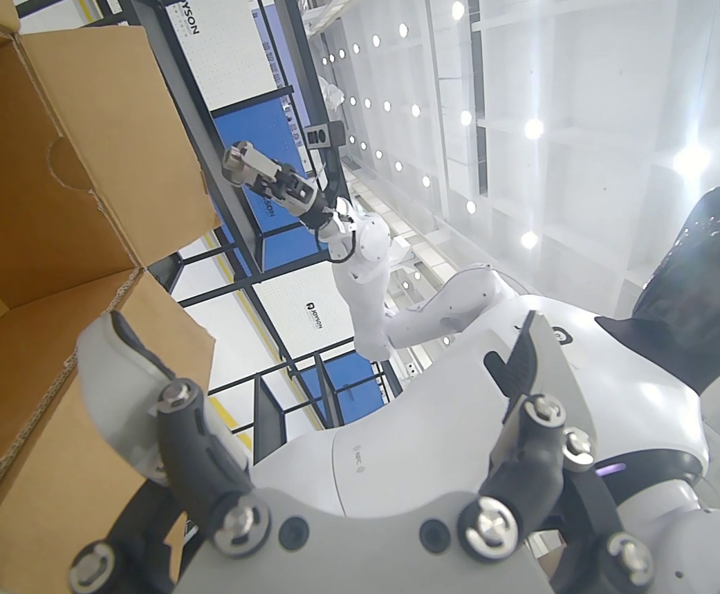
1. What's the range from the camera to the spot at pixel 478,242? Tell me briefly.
5.79 m from the camera.
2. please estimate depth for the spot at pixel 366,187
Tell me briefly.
It's roughly 7.40 m from the lens.
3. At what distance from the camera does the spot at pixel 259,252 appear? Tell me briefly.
I'd say 1.16 m.
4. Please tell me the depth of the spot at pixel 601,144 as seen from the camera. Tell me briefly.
Depth: 3.48 m.
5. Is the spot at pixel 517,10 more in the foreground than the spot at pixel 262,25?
no
